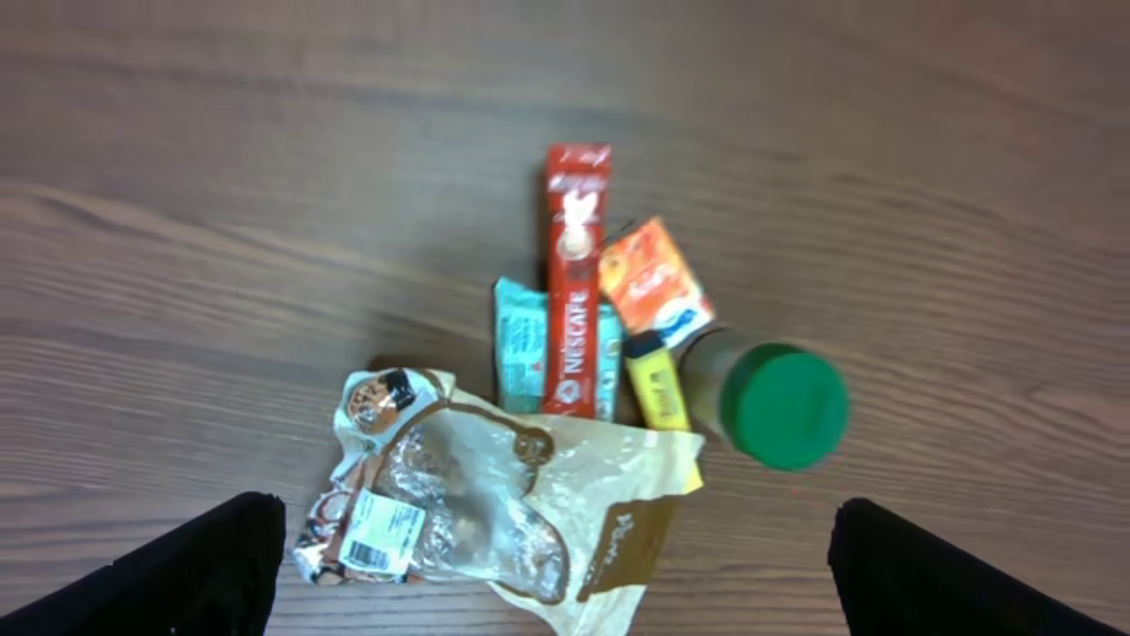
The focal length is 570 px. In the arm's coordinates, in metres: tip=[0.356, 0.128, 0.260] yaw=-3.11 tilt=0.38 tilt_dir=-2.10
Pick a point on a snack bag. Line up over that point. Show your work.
Snack bag: pixel (654, 290)
Going straight down, the gripper lands at: (473, 329)
Error right in the image ~ 0.106 m
Error up in the image ~ 0.024 m
Image right, in the arm's axes = (cos(yaw), sin(yaw)) = (cos(-3.11), sin(-3.11)) = (-1.000, -0.032)
Image up, in the arm's axes = (-sin(yaw), cos(yaw)) = (0.032, -1.000)
Move = error right * image right + error up * image up = 0.106 * (-1.000, -0.032) + 0.024 * (0.032, -1.000) = (-0.105, -0.027) m
Goal = tip + move = (0.356, 0.128) + (-0.105, -0.027) = (0.251, 0.101) m
Length of the move = sqrt((-0.105)**2 + (-0.027)**2) = 0.108 m
Lined up already (within 0.02 m)? 0.108 >= 0.02, so no
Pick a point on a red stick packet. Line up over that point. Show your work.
Red stick packet: pixel (578, 170)
Going straight down, the gripper lands at: (473, 329)
Error right in the image ~ 0.054 m
Error up in the image ~ 0.089 m
Image right, in the arm's axes = (cos(yaw), sin(yaw)) = (cos(-3.11), sin(-3.11)) = (-1.000, -0.032)
Image up, in the arm's axes = (-sin(yaw), cos(yaw)) = (0.032, -1.000)
Move = error right * image right + error up * image up = 0.054 * (-1.000, -0.032) + 0.089 * (0.032, -1.000) = (-0.051, -0.091) m
Goal = tip + move = (0.356, 0.128) + (-0.051, -0.091) = (0.305, 0.037) m
Length of the move = sqrt((-0.051)**2 + (-0.091)**2) = 0.104 m
Lined up already (within 0.02 m)? 0.104 >= 0.02, so no
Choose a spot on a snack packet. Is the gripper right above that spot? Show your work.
Snack packet: pixel (516, 502)
Going straight down, the gripper lands at: (473, 329)
Error right in the image ~ 0.021 m
Error up in the image ~ -0.098 m
Image right, in the arm's axes = (cos(yaw), sin(yaw)) = (cos(-3.11), sin(-3.11)) = (-1.000, -0.032)
Image up, in the arm's axes = (-sin(yaw), cos(yaw)) = (0.032, -1.000)
Move = error right * image right + error up * image up = 0.021 * (-1.000, -0.032) + (-0.098) * (0.032, -1.000) = (-0.024, 0.097) m
Goal = tip + move = (0.356, 0.128) + (-0.024, 0.097) = (0.332, 0.225) m
Length of the move = sqrt((-0.024)**2 + 0.097**2) = 0.100 m
Lined up (within 0.02 m)? 0.100 >= 0.02, so no
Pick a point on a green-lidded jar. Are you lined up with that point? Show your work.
Green-lidded jar: pixel (763, 387)
Going straight down, the gripper lands at: (473, 329)
Error right in the image ~ 0.144 m
Error up in the image ~ -0.024 m
Image right, in the arm's axes = (cos(yaw), sin(yaw)) = (cos(-3.11), sin(-3.11)) = (-1.000, -0.032)
Image up, in the arm's axes = (-sin(yaw), cos(yaw)) = (0.032, -1.000)
Move = error right * image right + error up * image up = 0.144 * (-1.000, -0.032) + (-0.024) * (0.032, -1.000) = (-0.145, 0.019) m
Goal = tip + move = (0.356, 0.128) + (-0.145, 0.019) = (0.211, 0.147) m
Length of the move = sqrt((-0.145)**2 + 0.019**2) = 0.146 m
Lined up (within 0.02 m)? 0.146 >= 0.02, so no
